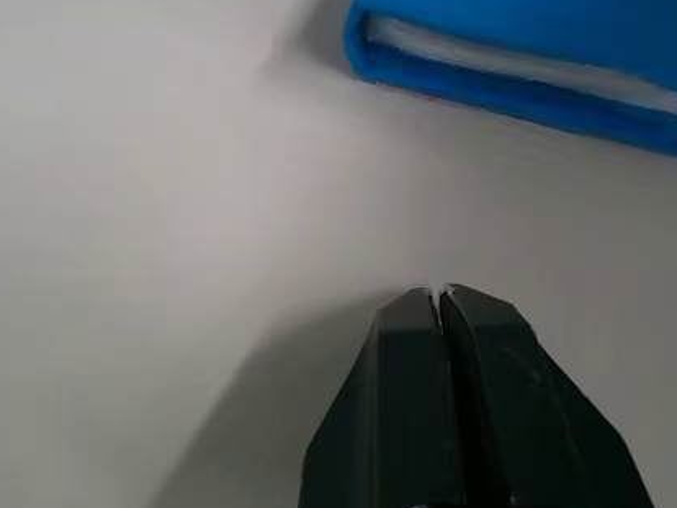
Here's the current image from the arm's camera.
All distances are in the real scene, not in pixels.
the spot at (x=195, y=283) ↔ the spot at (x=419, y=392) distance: 5 centimeters.
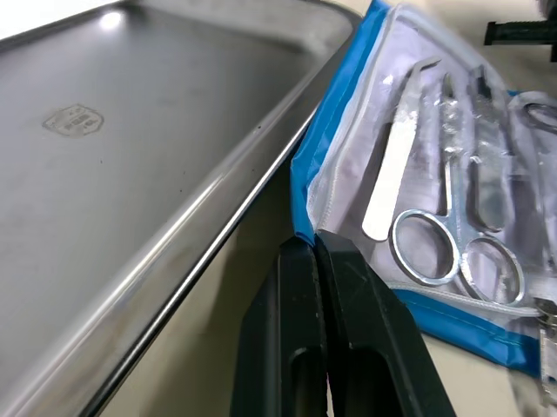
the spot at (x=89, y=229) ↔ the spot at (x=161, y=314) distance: 5 centimeters.
